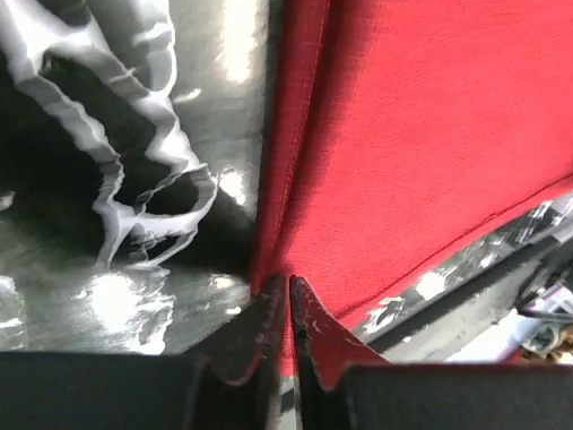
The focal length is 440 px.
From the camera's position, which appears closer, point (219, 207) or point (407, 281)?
point (219, 207)

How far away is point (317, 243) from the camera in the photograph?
0.492ft

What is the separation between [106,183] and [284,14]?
4.9cm

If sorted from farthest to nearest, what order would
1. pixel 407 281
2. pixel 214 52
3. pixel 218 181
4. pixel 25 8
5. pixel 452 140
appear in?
pixel 407 281
pixel 452 140
pixel 218 181
pixel 214 52
pixel 25 8

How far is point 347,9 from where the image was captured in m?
0.094

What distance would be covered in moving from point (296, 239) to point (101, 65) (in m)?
0.081

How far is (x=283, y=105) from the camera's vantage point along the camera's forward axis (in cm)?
10.2

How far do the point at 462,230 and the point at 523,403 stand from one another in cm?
20.9

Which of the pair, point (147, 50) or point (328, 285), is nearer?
point (147, 50)

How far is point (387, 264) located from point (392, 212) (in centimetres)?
3.9

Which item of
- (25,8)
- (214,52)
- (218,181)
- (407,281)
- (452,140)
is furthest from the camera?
(407,281)

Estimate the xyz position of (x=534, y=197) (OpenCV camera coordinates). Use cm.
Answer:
(14.7, -1.0, 25.9)

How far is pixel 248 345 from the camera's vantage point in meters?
0.086

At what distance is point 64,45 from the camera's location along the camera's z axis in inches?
2.73

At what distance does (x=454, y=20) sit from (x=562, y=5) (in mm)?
55

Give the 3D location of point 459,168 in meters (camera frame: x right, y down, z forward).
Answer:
(0.070, -0.019, 0.177)

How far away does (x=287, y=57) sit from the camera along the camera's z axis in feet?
0.311

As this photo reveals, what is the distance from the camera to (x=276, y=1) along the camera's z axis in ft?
0.283

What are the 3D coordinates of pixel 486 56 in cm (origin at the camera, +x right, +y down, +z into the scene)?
(6.2, -4.9, 13.7)

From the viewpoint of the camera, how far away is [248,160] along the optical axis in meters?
0.109

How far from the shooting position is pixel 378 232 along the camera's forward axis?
0.173 metres

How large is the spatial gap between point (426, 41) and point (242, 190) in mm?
62

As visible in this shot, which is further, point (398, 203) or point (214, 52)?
point (398, 203)
